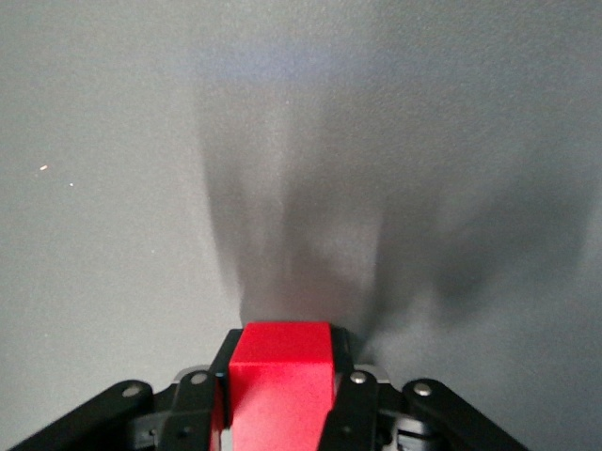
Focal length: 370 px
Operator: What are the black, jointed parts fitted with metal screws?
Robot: They are the fingers of a mechanical gripper.
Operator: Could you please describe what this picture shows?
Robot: A black robotic gripper holds a red block in front of a plain grey surface on which soft shadows are cast.
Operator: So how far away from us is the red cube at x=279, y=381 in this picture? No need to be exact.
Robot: The distance from the camera to the red cube at x=279, y=381 is 12 centimetres.
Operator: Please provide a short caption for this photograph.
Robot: Gripper holding a red block
